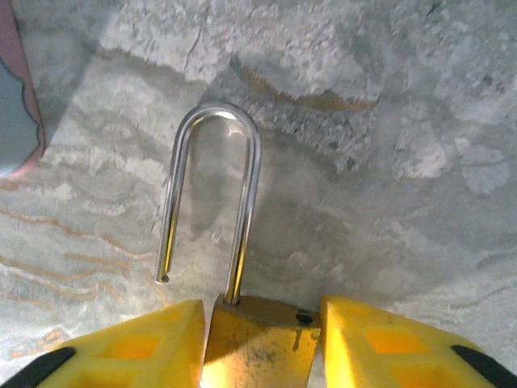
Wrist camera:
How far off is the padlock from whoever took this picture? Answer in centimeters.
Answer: 8.6
